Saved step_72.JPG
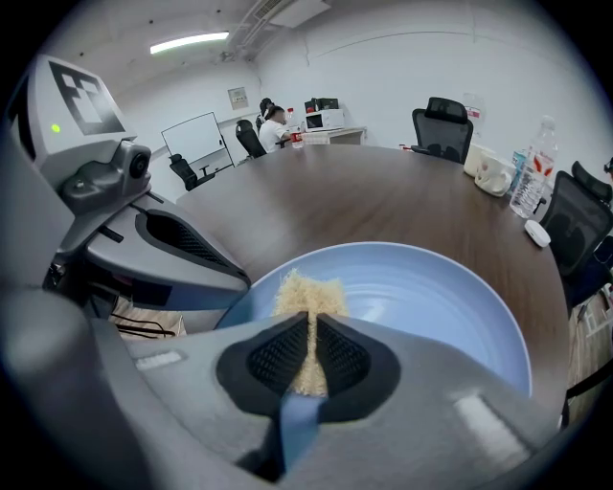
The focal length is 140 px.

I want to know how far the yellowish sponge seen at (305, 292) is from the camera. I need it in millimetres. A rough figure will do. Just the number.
121
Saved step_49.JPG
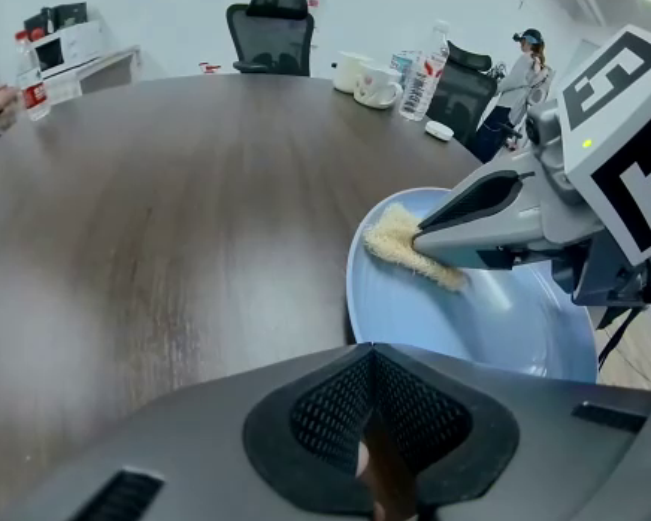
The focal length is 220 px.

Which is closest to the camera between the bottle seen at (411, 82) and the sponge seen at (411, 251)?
sponge
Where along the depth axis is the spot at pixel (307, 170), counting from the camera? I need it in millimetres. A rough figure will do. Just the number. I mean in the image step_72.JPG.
425
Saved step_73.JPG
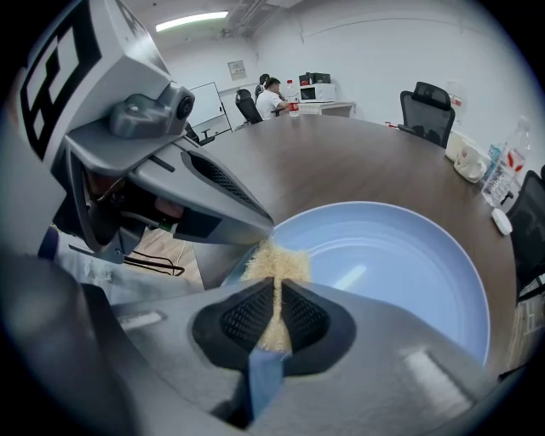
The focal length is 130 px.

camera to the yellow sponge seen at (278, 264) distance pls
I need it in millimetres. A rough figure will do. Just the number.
118
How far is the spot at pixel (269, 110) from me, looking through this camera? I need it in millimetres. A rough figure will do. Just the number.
1701
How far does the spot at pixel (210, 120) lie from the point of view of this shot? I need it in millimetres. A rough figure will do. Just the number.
2978
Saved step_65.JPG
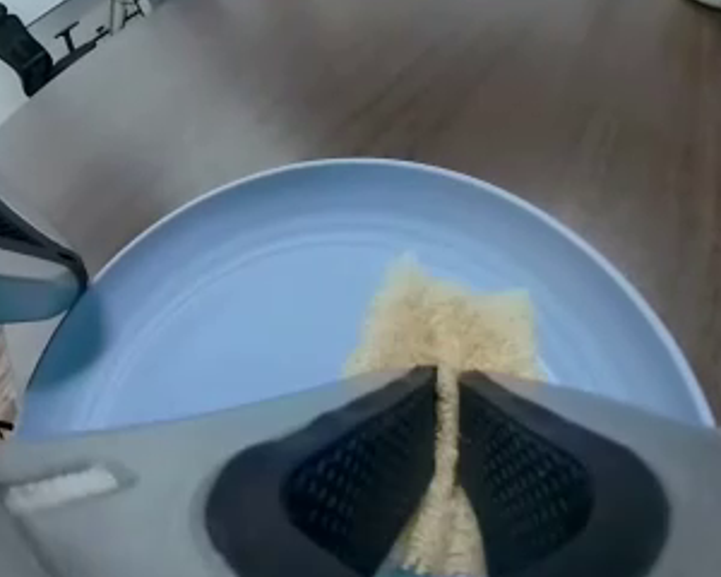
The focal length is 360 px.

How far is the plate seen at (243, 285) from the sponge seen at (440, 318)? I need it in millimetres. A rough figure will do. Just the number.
97
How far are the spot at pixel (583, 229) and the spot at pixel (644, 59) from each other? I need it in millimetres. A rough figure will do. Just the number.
176
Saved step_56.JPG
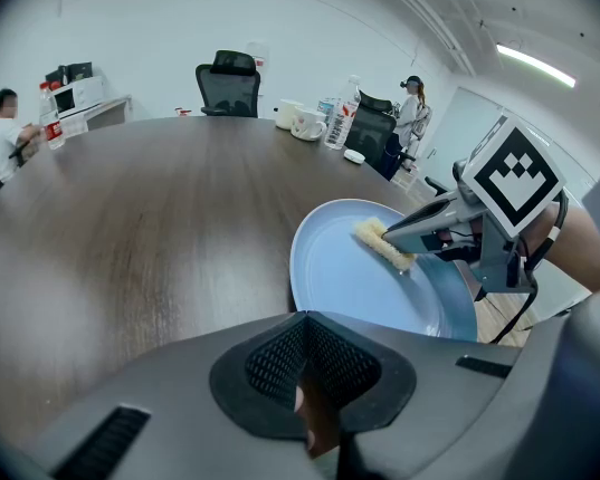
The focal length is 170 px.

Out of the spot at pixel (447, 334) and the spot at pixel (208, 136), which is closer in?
spot at pixel (447, 334)
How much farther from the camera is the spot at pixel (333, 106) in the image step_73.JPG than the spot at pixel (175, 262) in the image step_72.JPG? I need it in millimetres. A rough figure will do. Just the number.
1385
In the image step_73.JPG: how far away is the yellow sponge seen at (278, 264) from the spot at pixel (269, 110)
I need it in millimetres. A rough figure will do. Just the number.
2309
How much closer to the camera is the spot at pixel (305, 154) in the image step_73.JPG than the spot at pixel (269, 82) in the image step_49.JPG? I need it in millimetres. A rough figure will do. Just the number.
167
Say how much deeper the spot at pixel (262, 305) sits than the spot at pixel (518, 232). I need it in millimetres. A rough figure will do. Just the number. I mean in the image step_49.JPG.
74
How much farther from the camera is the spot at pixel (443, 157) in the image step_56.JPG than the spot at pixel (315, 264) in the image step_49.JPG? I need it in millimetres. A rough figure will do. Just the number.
2751
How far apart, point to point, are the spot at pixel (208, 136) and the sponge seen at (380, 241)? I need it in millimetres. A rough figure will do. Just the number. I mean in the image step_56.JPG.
467
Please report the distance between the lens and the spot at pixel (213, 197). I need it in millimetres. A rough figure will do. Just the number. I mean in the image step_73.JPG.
69
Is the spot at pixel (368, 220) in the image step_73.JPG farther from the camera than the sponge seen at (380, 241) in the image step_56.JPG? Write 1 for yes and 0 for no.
0
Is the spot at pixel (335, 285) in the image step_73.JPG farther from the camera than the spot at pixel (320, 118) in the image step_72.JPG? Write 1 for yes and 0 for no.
0
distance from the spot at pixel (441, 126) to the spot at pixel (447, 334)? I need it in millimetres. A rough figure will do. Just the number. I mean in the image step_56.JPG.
4992
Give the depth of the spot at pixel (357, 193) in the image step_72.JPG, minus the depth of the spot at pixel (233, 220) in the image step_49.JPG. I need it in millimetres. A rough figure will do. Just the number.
67
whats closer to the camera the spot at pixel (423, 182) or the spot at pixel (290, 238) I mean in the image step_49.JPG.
spot at pixel (290, 238)
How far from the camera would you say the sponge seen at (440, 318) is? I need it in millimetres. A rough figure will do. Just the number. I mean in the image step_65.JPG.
127
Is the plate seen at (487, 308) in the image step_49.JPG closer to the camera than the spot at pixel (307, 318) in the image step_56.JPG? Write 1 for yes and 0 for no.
0
